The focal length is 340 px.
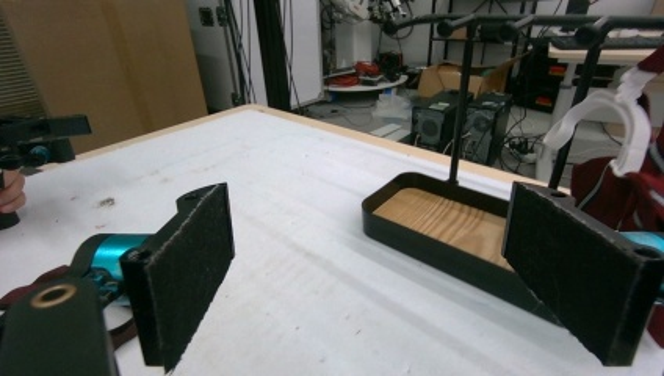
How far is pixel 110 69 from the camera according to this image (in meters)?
1.573

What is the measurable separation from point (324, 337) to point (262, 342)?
0.044m

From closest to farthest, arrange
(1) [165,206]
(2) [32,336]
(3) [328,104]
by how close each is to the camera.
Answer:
(2) [32,336]
(1) [165,206]
(3) [328,104]

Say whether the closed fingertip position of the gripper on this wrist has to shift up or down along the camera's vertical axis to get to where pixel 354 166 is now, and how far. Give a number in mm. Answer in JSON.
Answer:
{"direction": "up", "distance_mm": 35}

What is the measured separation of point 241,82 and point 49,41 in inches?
33.66

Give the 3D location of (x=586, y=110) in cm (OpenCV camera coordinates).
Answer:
(16.9, -5.1, 22.5)

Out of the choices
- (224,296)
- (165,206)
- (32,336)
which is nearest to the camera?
(32,336)

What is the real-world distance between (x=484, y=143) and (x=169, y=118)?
1.637 meters

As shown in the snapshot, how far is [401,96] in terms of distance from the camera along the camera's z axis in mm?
2864

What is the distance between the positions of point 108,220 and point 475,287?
38.7cm

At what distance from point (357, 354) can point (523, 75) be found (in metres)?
2.790

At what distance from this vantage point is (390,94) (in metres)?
2.743

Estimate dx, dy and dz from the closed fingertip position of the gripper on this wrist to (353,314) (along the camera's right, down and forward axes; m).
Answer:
(0.007, 0.088, 0.142)

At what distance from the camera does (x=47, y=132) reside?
0.390 meters

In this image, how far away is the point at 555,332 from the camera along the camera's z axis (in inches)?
9.22

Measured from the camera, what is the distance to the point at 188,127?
68.3cm

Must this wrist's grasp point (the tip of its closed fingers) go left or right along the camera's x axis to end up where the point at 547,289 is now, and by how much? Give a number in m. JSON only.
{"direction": "right", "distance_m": 0.042}

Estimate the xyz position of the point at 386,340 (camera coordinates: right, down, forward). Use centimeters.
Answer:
(3.7, 10.5, 23.3)

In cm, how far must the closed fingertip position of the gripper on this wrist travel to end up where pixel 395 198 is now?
27.1

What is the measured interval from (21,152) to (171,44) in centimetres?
164.3

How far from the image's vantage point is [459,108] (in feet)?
1.049

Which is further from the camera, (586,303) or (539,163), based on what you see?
(539,163)

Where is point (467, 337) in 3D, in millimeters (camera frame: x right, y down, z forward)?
(94, 104, 234)

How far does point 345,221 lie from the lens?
0.357 meters

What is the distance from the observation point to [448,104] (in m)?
1.636

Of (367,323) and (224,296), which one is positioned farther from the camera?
(224,296)

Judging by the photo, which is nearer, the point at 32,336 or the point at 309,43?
the point at 32,336
